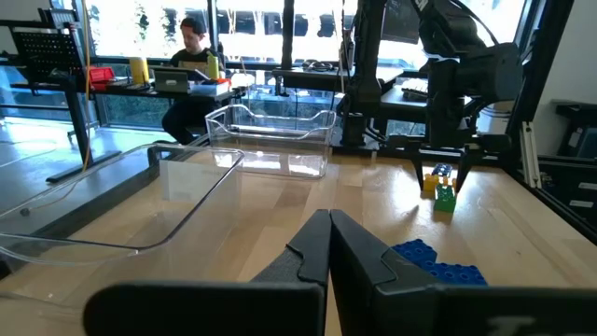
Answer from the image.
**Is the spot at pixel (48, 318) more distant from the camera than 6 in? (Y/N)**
Y

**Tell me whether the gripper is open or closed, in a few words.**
It is closed.

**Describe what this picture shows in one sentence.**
A robot gripper's black fingers reach over a wooden tabletop holding clear plastic bins and some blue, green and yellow toy bricks, with a robot arm and a person sitting at a desk by large windows in the background.

